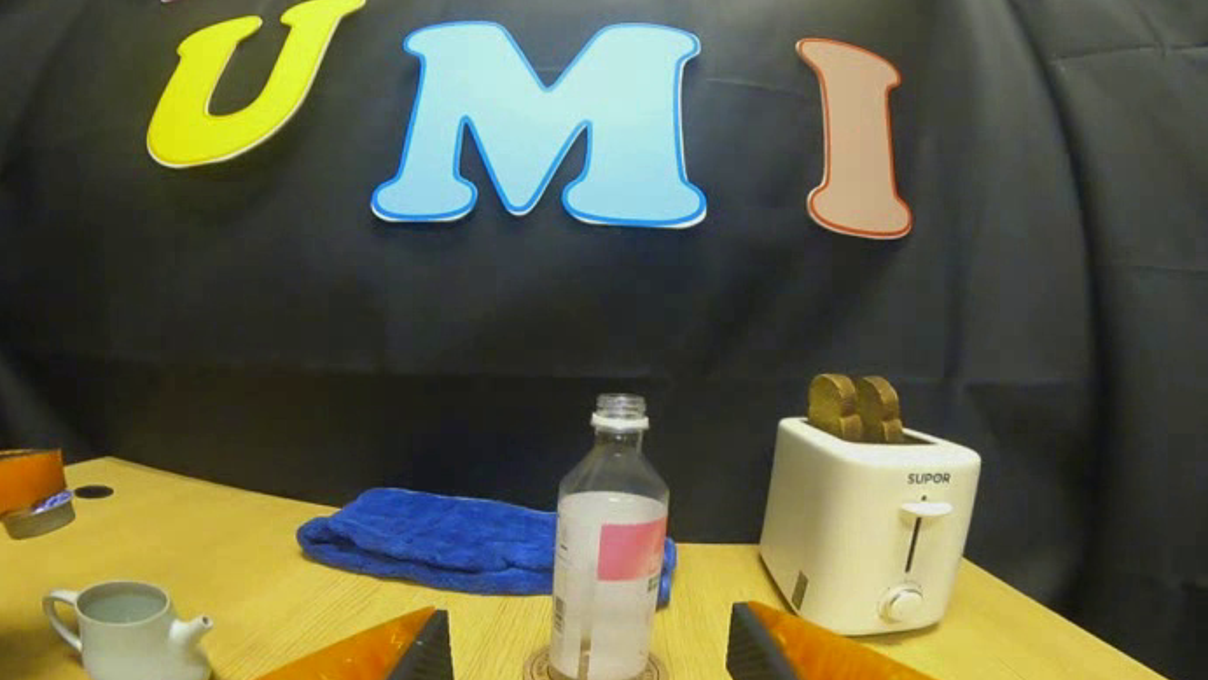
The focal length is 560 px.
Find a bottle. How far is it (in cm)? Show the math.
Location: (616, 488)
Endpoints: (556, 540), (662, 549)
Size in the image = √((662 − 556)² + (549 − 540)²) = 106 px
True size ≈ 5.4 cm
Depth = focal length × true size ÷ size in the image = 560 × 5.4 ÷ 106 = 28.5 cm
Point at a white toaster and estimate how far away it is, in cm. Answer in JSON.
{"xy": [871, 500], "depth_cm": 32.2}
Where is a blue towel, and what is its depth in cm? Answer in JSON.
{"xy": [460, 544], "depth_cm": 44.8}
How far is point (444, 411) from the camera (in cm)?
56.2
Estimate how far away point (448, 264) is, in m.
0.547
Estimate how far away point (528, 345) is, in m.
0.556
